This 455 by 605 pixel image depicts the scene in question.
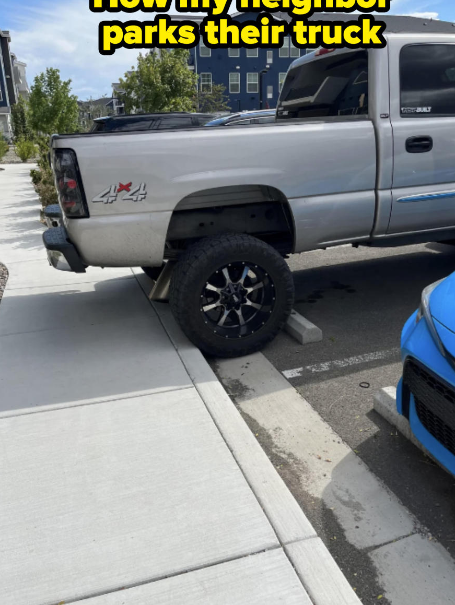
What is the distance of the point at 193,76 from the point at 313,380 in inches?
675

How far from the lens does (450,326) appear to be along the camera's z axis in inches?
89.0

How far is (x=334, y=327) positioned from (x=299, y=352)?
1.95 feet

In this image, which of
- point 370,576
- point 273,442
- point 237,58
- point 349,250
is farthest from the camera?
point 237,58

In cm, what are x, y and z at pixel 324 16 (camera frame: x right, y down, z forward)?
(93, -274, 503)

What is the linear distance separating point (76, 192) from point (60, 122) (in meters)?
16.9

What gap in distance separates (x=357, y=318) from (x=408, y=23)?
250cm

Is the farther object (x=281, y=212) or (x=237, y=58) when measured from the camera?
(x=237, y=58)

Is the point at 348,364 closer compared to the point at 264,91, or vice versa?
the point at 348,364

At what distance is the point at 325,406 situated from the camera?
3.33 meters

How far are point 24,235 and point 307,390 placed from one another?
607cm

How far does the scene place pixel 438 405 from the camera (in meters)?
2.27

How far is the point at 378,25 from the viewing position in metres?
4.27

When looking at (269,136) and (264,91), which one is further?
(264,91)

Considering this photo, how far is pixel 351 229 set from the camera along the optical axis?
13.7 ft

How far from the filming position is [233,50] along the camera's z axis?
56151 mm

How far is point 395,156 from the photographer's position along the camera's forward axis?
13.4 feet

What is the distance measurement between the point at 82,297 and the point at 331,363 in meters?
2.64

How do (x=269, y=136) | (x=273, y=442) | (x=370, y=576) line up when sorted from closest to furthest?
(x=370, y=576), (x=273, y=442), (x=269, y=136)

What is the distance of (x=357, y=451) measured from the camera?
288cm

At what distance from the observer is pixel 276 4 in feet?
24.0

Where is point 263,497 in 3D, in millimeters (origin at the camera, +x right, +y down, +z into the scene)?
(160, 878, 2399)

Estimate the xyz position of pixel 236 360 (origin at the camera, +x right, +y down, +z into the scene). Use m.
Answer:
(0.07, 0.44, 4.01)
